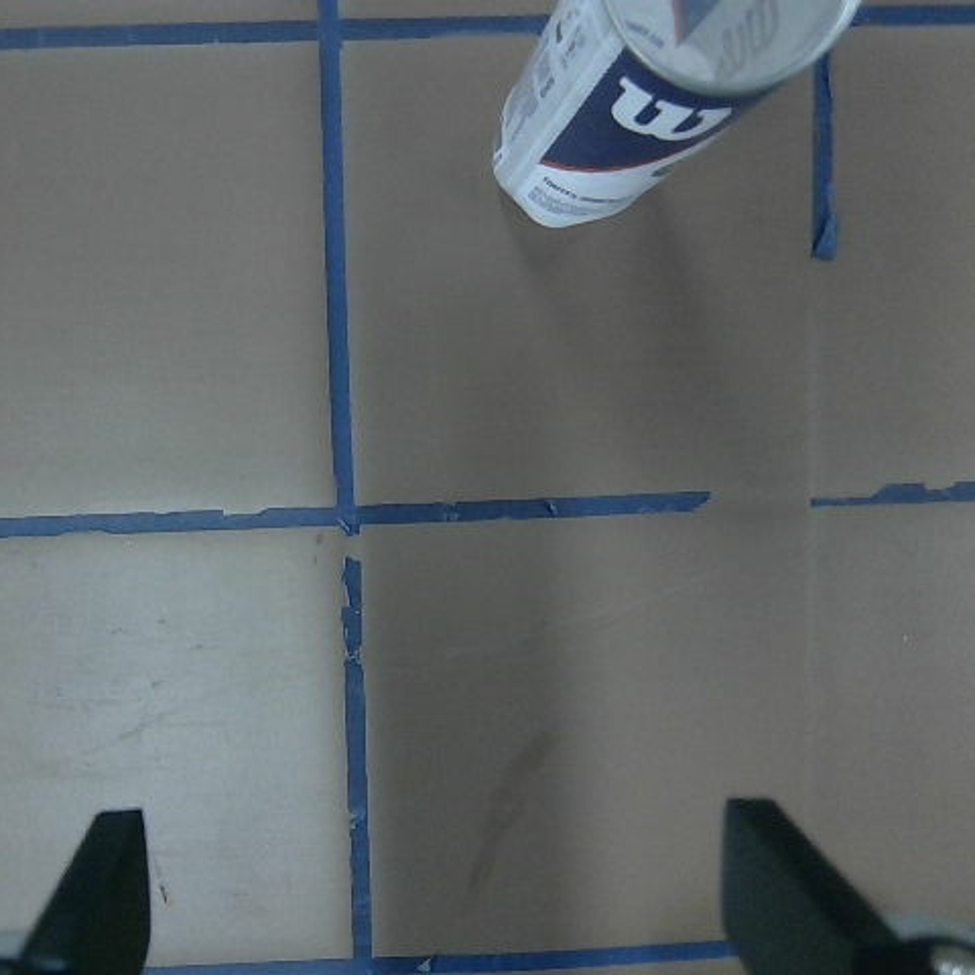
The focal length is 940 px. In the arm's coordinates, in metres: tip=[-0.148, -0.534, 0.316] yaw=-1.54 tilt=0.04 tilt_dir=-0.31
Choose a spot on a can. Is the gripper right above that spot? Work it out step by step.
Can: pixel (630, 86)
Spot straight below the gripper: (371, 561)
Gap right in the image ~ 0.075 m
Gap up in the image ~ 0.171 m
Image right, in the arm's axes = (cos(yaw), sin(yaw)) = (cos(-1.54), sin(-1.54)) = (0.031, -1.000)
Image up, in the arm's axes = (-sin(yaw), cos(yaw)) = (1.000, 0.031)
Move = gap right * image right + gap up * image up = 0.075 * (0.031, -1.000) + 0.171 * (1.000, 0.031) = (0.173, -0.070) m
Goal = tip + move = (-0.148, -0.534) + (0.173, -0.070) = (0.025, -0.604) m
Length of the move = sqrt(0.173**2 + (-0.070)**2) = 0.187 m
Lined up (within 0.02 m)? 0.187 >= 0.02, so no
